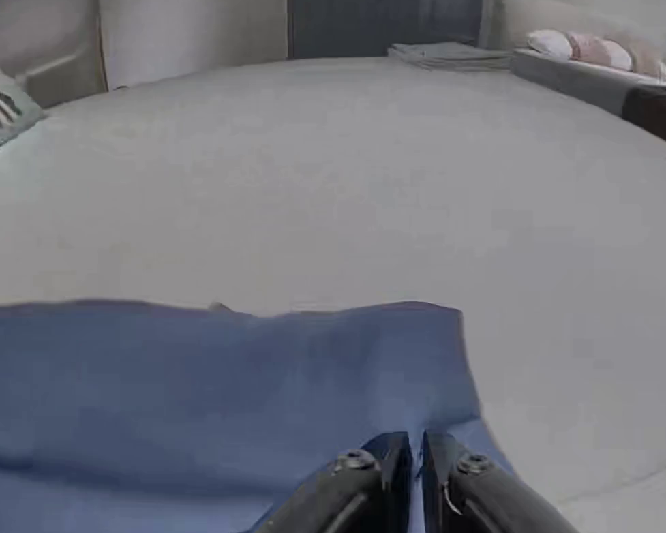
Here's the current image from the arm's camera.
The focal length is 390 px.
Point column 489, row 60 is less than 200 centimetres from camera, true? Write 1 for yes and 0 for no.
1
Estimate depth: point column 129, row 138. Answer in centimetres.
~53.5 centimetres
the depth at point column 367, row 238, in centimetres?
~25.7 centimetres
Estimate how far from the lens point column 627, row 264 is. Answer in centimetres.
~21.4 centimetres
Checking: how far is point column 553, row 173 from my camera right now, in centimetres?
~34.2 centimetres
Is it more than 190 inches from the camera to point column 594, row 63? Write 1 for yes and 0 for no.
0
